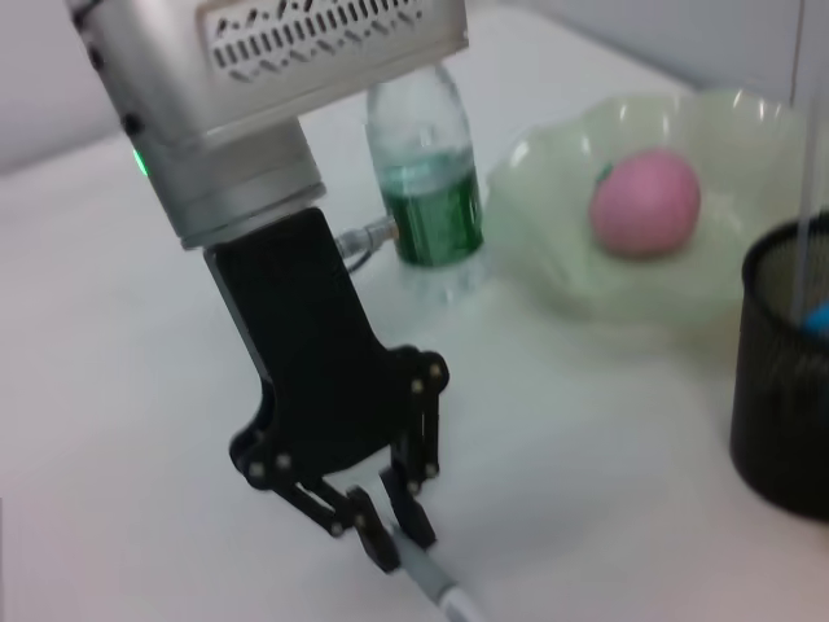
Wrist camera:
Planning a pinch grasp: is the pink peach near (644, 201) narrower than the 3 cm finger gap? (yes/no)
no
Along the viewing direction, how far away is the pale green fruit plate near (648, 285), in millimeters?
474 mm
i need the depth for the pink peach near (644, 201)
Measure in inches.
18.2 in
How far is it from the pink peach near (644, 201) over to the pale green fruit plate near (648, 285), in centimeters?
5.1 cm
